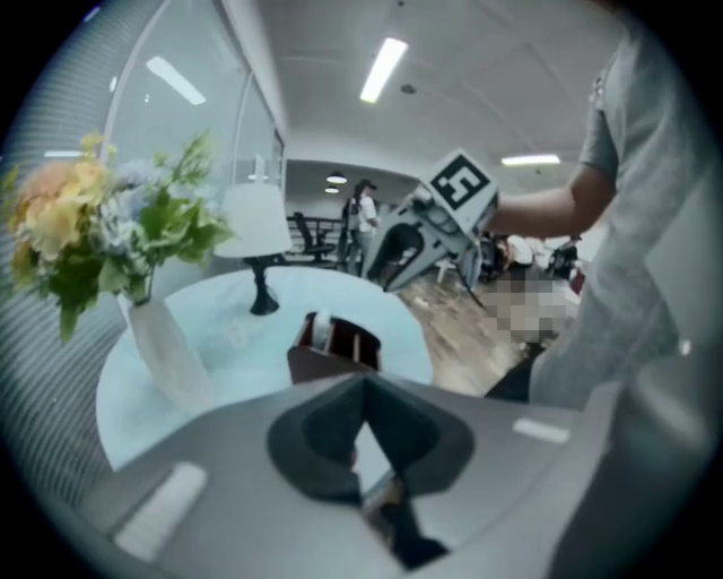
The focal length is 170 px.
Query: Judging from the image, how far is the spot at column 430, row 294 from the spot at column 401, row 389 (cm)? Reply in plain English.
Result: approx 289 cm
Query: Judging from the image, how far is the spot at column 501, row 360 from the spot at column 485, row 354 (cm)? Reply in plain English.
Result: approx 19 cm
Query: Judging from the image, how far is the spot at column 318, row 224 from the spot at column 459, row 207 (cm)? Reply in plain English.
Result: approx 378 cm
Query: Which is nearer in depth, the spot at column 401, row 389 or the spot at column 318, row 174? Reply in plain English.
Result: The spot at column 401, row 389 sits closer.
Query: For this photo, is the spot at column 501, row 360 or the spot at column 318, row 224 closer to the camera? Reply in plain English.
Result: It looks like the spot at column 501, row 360 is nearer.
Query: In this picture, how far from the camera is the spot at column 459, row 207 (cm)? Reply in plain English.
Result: It's roughly 16 cm from the lens.
